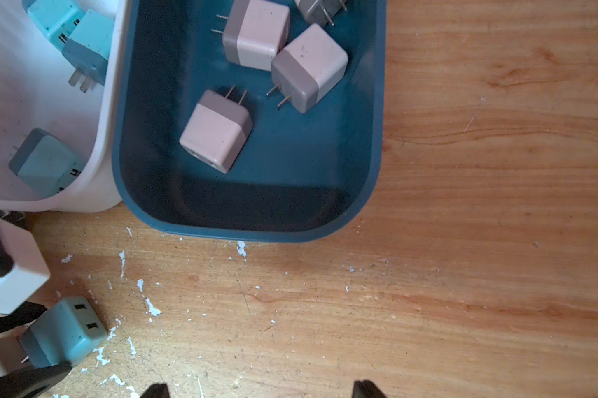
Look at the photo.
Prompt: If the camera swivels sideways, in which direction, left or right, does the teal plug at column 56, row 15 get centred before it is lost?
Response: Left

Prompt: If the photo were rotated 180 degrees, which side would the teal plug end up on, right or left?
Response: Right

